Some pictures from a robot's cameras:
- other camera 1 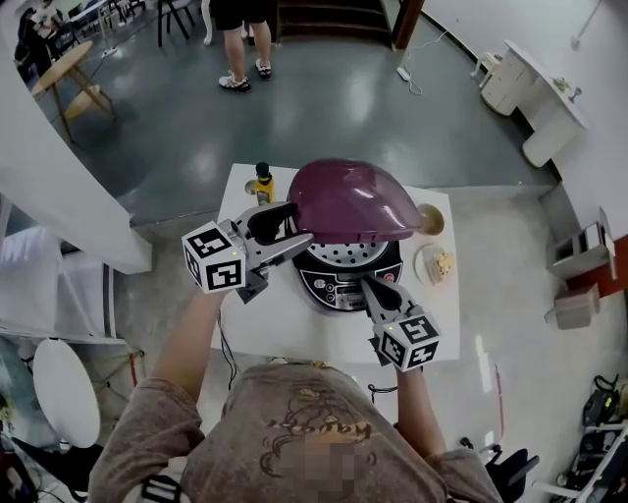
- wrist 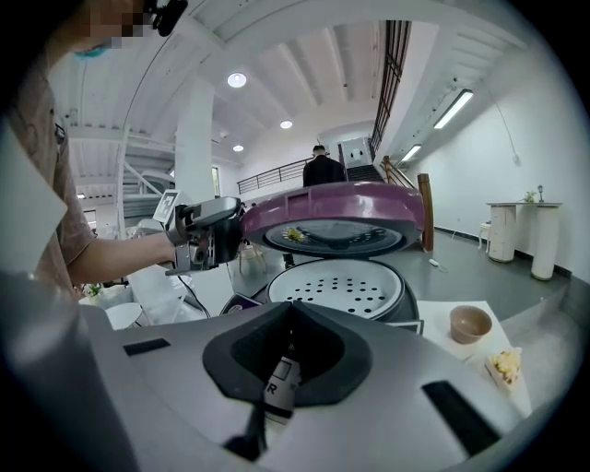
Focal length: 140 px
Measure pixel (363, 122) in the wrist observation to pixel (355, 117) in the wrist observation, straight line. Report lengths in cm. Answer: about 43 centimeters
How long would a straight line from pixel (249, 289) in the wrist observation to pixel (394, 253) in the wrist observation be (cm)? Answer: about 237 centimeters
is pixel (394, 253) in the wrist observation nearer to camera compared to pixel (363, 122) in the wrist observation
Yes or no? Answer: yes
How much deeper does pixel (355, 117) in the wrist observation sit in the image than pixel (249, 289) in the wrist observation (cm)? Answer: about 308 centimeters
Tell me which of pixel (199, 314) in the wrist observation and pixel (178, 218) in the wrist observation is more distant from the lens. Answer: pixel (199, 314) in the wrist observation
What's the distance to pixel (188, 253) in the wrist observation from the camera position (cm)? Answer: about 20 centimeters
